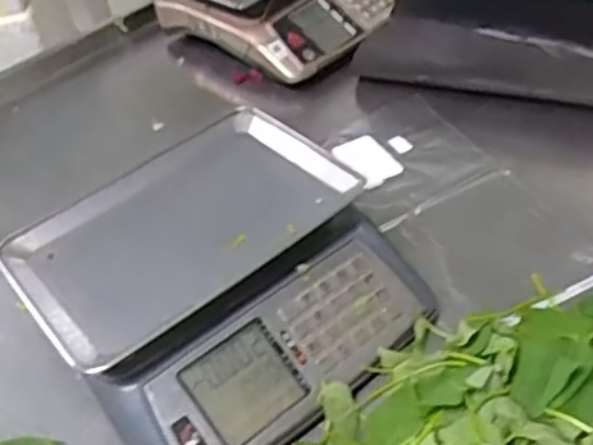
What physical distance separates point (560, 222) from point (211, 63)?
653 mm

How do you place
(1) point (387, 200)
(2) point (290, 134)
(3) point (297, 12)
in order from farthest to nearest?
(3) point (297, 12) > (1) point (387, 200) > (2) point (290, 134)

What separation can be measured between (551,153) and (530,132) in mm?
41

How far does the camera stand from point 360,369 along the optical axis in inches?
26.87

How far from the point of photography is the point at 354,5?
3.879 ft

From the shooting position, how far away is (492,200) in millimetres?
834

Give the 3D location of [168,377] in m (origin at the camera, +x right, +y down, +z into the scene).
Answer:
(-0.113, 0.137, 0.643)

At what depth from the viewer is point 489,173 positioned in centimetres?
88.5

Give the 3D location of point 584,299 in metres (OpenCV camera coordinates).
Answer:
(0.292, 0.078, 0.706)

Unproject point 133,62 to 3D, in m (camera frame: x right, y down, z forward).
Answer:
(-0.295, -0.292, 1.342)

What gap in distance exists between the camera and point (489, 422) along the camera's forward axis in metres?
0.596

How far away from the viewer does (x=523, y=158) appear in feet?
3.256

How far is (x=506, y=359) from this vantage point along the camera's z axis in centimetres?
66.1

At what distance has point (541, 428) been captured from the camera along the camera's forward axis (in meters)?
0.580

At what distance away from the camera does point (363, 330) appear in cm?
69.1

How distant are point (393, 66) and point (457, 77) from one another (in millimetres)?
97

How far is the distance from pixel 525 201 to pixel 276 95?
463 millimetres

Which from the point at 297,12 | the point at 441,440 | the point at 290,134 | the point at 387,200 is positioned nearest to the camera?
the point at 441,440

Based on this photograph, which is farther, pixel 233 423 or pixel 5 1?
pixel 5 1

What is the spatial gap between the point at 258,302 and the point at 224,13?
0.610 meters

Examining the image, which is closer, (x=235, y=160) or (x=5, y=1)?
(x=235, y=160)

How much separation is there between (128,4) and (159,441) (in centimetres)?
166.0

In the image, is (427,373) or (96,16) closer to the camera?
(427,373)
